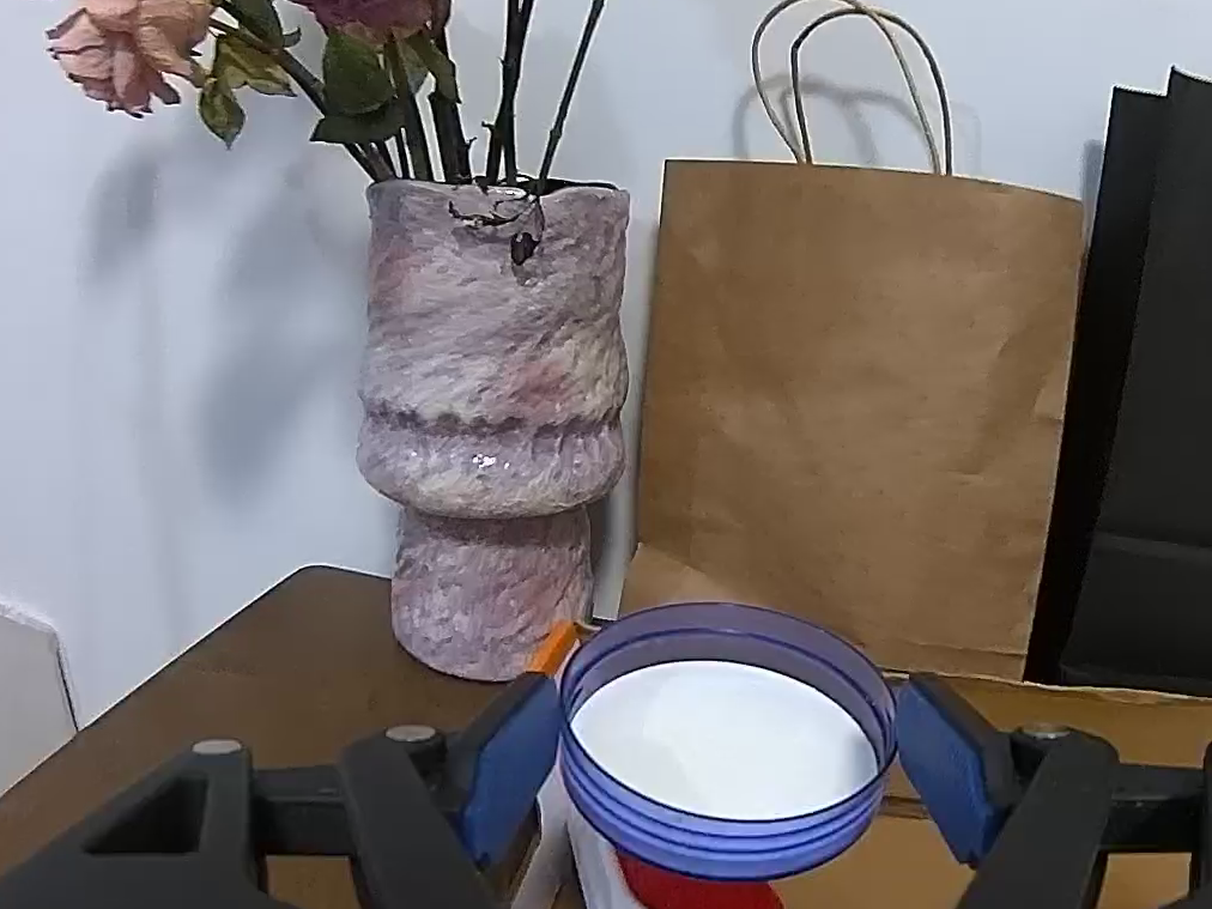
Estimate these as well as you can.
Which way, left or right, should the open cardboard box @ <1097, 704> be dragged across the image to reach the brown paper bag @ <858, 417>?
left

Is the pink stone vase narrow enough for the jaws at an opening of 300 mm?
yes

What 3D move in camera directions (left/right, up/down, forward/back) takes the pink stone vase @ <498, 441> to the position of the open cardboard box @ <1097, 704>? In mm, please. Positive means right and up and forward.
+251, -109, -38

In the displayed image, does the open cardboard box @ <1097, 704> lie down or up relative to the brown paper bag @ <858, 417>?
down

